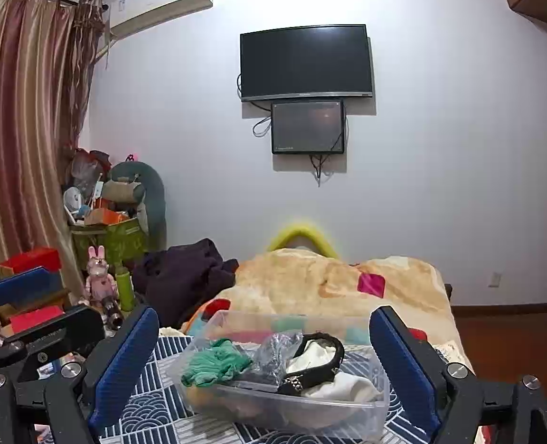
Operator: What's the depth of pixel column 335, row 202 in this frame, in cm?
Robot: ~160.2 cm
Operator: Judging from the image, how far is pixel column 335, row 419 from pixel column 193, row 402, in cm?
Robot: ~17.7 cm
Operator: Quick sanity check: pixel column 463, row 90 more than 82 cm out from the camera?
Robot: yes
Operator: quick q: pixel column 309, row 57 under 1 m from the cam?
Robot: no
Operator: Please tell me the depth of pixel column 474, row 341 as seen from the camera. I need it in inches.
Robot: ~50.1 in
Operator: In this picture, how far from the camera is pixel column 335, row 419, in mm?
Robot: ~242 mm
